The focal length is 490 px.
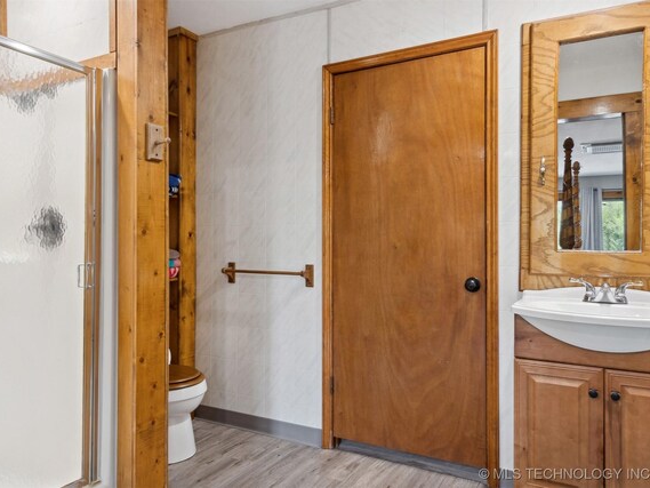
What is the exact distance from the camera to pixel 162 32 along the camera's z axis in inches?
68.5

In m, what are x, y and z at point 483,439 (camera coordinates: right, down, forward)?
(0.72, 0.88, 2.20)

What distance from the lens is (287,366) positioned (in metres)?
2.70

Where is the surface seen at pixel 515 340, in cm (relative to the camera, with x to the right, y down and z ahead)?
(72, 36, 185)

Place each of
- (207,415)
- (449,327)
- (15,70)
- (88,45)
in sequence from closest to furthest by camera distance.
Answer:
(15,70), (88,45), (449,327), (207,415)

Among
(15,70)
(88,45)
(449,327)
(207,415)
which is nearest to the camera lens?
(15,70)

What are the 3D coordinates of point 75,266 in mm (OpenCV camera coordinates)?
(-840, 77, 1634)

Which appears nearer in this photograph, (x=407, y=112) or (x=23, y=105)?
(x=23, y=105)

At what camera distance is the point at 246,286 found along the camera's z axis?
9.36 feet

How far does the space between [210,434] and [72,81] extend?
6.54 ft

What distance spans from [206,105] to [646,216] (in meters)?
2.40

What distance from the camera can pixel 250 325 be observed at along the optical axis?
9.30 feet

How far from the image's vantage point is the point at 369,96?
248cm

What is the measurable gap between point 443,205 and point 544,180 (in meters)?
0.44

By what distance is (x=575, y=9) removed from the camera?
205 cm

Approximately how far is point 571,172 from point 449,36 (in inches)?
33.2

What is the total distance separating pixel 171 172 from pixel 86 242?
140cm

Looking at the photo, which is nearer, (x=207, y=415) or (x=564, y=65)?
(x=564, y=65)

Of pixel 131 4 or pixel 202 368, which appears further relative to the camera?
pixel 202 368

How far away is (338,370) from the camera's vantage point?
101 inches

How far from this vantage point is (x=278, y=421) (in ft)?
8.95

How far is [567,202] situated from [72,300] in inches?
77.1

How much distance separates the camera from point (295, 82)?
2.68 m
